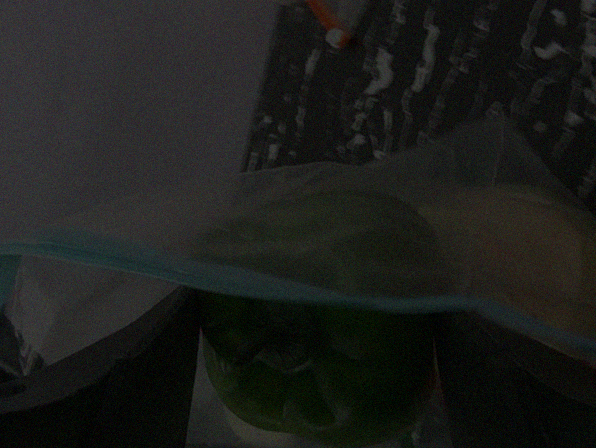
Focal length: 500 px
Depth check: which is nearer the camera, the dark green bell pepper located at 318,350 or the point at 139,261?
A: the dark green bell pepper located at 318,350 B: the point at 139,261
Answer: B
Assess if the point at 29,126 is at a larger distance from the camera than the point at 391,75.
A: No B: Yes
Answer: B
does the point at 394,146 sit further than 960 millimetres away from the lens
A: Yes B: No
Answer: B
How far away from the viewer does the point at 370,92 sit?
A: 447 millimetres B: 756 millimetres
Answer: A
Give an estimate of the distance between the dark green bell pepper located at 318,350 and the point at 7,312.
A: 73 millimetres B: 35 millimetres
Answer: A
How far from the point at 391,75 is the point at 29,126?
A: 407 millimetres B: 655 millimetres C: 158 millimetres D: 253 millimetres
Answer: A
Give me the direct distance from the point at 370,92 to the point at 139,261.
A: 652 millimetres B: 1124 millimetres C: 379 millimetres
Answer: C
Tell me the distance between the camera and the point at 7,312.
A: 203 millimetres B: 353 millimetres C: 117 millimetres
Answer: C
